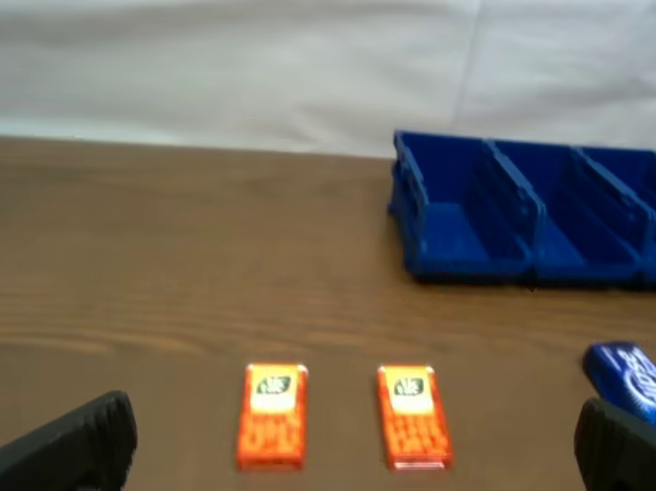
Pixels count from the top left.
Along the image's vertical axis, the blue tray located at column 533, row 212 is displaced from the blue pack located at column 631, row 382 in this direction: up.
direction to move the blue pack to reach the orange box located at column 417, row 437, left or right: left
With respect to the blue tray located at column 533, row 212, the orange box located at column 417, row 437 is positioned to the left in the frame.
